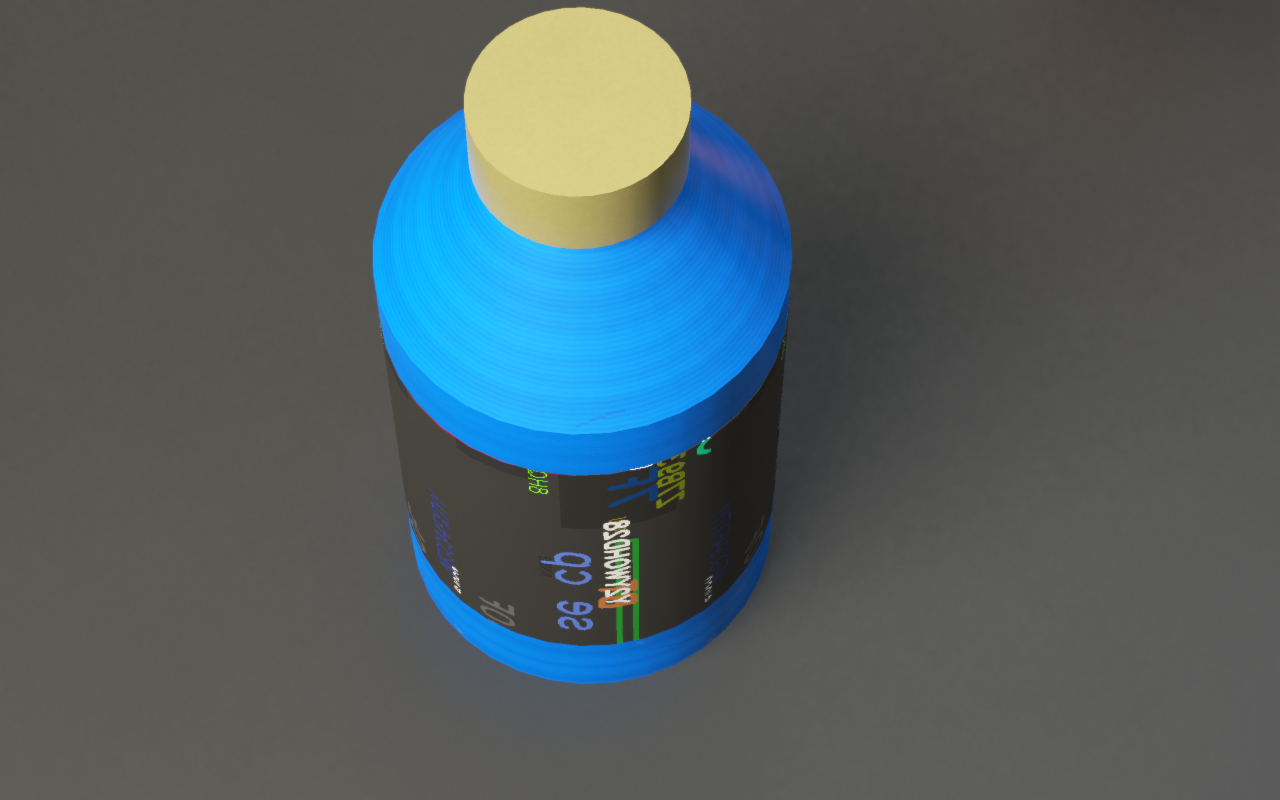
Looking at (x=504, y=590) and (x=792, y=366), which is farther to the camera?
(x=792, y=366)

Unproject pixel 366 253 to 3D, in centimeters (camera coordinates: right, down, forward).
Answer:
(-4.8, -2.5, 55.0)

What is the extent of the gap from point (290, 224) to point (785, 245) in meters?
0.132

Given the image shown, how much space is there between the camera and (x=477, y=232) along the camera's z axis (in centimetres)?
42.9

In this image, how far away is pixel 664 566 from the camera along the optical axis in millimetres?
478

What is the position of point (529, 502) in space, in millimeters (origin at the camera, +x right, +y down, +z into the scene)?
(-16, 15, 457)

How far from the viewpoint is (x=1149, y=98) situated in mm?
566

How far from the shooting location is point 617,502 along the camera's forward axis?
1.493 ft

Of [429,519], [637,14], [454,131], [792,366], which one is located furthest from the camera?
[637,14]

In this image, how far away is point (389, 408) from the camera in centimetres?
53.6

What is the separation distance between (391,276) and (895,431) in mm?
120

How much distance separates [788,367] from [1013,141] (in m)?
0.061

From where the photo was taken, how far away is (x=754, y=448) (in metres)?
0.469

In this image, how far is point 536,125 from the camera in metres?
0.416

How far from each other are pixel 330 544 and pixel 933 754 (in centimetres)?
10.5

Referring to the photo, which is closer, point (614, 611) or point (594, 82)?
point (594, 82)

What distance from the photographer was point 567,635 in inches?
19.49
